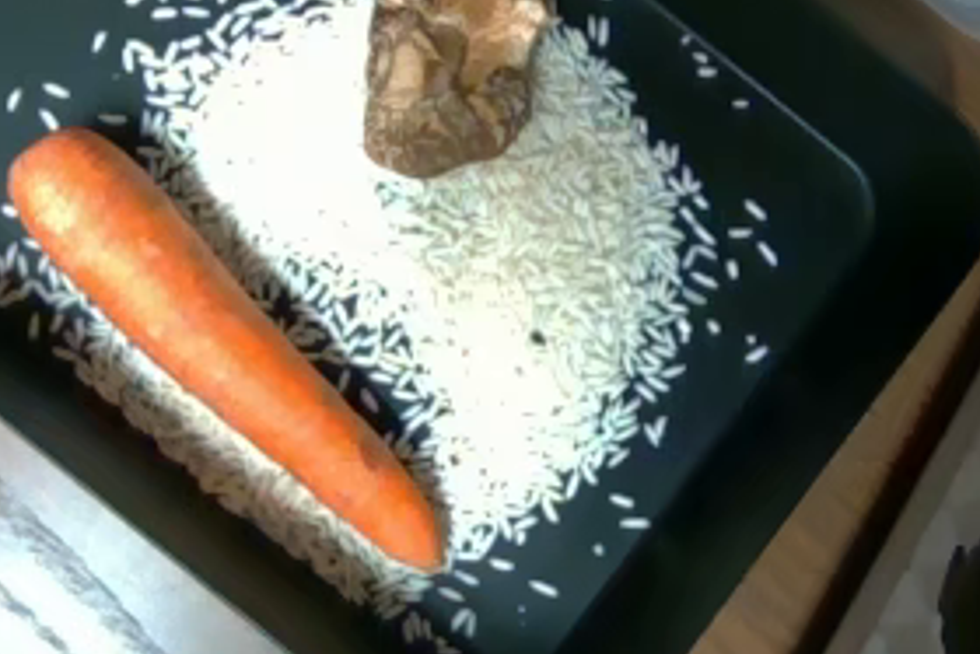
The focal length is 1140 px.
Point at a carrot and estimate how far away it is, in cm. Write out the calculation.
Pixel: (106, 225)
Edges: (37, 145), (401, 561)
Apparent size = √((401 − 37)² + (561 − 145)²) = 553 px
True size ≈ 12.8 cm
Depth = focal length × true size ÷ apparent size = 1140 × 12.8 ÷ 553 = 26.4 cm
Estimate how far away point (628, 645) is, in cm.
26.4
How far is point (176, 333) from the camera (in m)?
0.257
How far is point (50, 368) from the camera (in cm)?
27.9
